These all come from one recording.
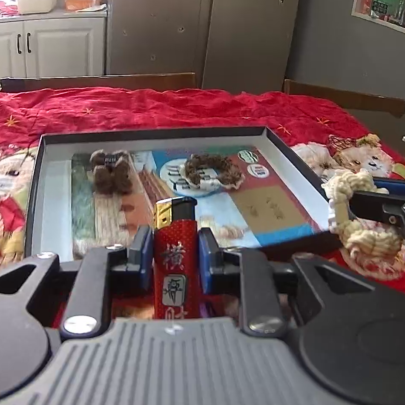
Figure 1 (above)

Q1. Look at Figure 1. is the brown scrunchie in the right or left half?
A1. left

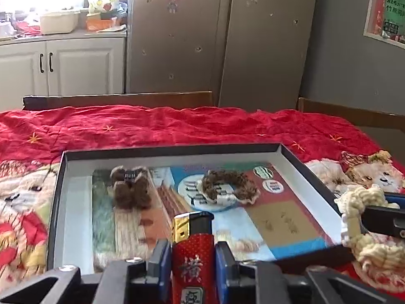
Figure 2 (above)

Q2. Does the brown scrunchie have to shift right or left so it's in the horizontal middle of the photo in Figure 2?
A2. right

